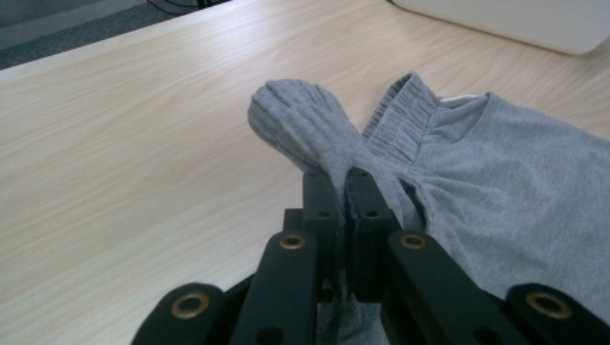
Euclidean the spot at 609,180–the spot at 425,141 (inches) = 6
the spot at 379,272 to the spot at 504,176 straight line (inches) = 9
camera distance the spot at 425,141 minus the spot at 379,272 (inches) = 8
